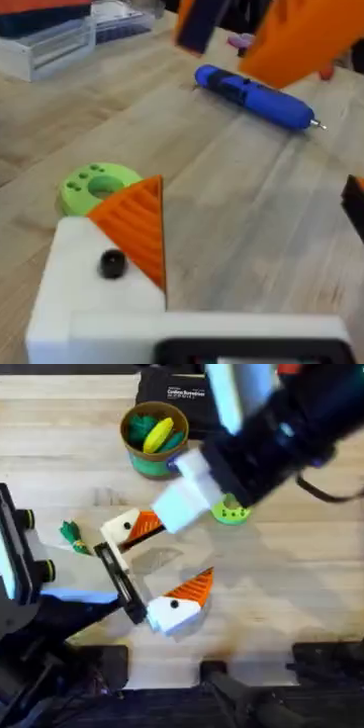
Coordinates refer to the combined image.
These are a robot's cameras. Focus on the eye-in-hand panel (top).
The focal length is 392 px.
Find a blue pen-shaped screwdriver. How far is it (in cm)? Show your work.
Position in the image: (257, 98)
Endpoints: (195, 71), (325, 129)
Size in pixels = √((325 − 195)² + (129 − 71)²) = 142 px
Real size ≈ 23.0 cm
Depth = focal length × real size ÷ size in pixels = 392 × 23.0 ÷ 142 = 63.5 cm
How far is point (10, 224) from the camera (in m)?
0.37
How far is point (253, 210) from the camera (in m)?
0.44
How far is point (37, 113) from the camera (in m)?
0.53
